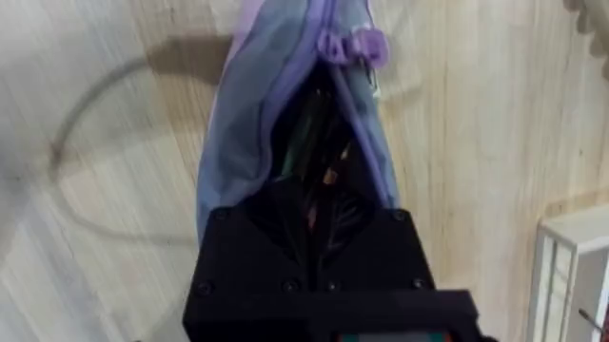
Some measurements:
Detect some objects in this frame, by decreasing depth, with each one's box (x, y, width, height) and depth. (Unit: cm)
white box: [527, 205, 82, 137]; 33.7 cm
gray purple pencil case: [197, 0, 202, 240]; 15.9 cm

